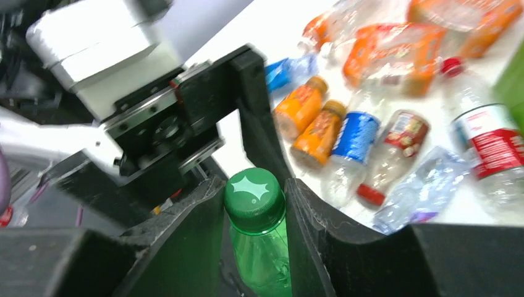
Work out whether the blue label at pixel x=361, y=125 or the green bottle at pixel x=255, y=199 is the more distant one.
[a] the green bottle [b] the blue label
[b]
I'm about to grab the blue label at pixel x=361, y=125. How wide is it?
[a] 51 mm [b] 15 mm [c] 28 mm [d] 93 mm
[a]
